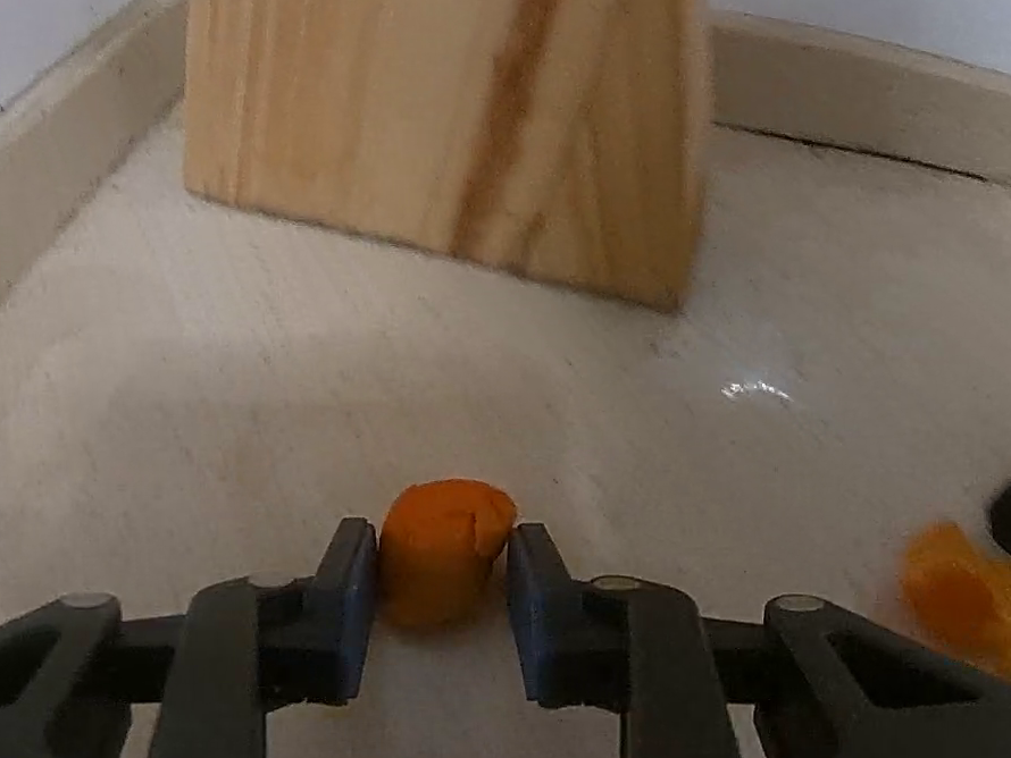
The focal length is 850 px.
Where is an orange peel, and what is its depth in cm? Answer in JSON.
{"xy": [992, 600], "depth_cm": 13.6}
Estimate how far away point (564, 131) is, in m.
0.195
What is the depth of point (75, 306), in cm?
22.4
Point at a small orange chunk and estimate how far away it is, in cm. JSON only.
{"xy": [444, 561], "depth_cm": 14.2}
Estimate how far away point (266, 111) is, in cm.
22.3
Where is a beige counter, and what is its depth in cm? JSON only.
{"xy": [207, 419], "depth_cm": 19.5}
